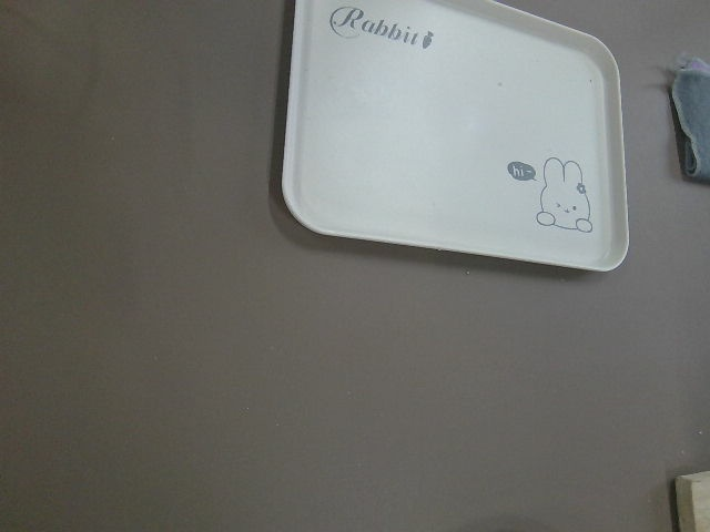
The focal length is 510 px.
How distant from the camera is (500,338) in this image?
1.313 feet

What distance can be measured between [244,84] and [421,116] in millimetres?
137

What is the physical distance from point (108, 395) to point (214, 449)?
0.070m

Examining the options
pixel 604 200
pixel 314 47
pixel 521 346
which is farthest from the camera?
pixel 604 200

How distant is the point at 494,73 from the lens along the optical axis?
0.437m

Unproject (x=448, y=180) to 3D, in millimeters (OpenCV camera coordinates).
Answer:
(74, -69, 404)

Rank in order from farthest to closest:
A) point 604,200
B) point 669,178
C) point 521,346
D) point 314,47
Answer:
1. point 669,178
2. point 604,200
3. point 521,346
4. point 314,47

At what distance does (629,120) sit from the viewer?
490mm

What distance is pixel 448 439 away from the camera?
371 mm

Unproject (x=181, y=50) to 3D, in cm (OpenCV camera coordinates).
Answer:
(-11.7, -14.7, 34.6)

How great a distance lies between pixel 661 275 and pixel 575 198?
0.380 ft

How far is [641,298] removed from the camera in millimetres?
460

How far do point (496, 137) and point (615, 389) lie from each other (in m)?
0.234

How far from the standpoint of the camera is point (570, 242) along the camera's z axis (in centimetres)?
43.8

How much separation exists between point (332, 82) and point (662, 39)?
14.83 inches

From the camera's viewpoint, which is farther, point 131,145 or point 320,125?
point 320,125

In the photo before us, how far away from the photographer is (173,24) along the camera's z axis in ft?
1.138

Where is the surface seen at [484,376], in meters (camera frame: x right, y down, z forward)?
(0.098, 0.082, 0.390)

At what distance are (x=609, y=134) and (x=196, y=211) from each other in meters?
0.375

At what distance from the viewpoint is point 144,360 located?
1.011ft

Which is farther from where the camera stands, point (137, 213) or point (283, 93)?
point (283, 93)

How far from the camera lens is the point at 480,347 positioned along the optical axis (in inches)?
15.47
